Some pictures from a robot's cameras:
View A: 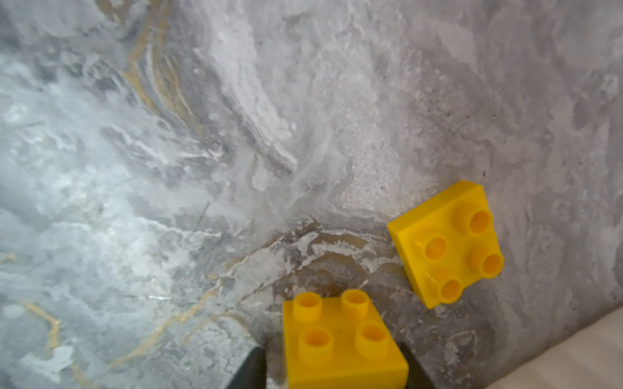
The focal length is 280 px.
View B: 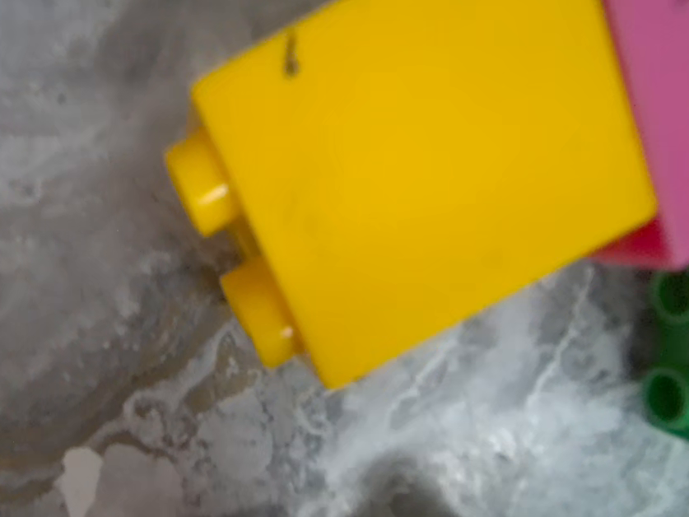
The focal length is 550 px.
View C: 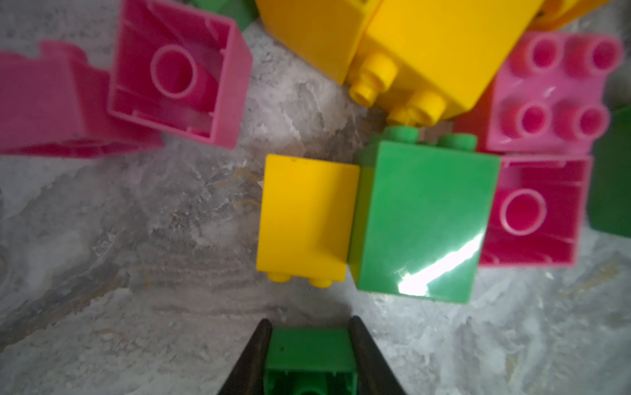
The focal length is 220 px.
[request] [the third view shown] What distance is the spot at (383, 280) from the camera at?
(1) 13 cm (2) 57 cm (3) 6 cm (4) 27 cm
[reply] 3
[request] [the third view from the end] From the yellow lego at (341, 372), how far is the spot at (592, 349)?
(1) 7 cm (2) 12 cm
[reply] 2
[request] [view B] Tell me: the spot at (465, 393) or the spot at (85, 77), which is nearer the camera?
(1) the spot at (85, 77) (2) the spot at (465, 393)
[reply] 1
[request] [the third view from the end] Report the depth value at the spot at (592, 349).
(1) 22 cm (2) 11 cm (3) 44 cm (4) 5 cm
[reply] 2
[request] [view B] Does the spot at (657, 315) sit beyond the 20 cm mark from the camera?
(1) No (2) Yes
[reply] 1
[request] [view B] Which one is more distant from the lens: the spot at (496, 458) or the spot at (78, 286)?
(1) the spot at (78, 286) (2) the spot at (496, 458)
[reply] 2
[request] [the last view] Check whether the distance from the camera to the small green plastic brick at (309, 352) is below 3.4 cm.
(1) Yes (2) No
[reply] 2
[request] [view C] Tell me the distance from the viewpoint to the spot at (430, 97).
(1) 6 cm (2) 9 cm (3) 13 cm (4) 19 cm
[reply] 1
